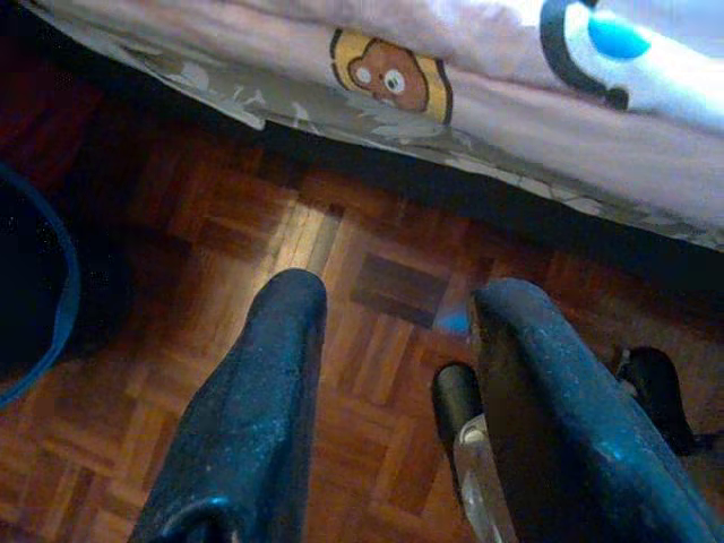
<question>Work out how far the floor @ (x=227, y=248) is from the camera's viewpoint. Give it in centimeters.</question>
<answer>Around 70.2 centimeters.</answer>
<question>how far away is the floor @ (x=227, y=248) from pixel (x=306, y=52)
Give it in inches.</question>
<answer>Around 17.9 inches.</answer>
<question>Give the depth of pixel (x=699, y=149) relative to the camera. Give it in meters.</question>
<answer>Around 0.226 meters.</answer>
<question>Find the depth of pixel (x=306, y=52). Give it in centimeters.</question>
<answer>Around 29.4 centimeters.</answer>
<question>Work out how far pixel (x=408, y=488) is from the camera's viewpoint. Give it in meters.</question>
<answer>Around 0.653 meters.</answer>
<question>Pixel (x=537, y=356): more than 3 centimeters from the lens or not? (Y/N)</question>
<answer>Y.</answer>
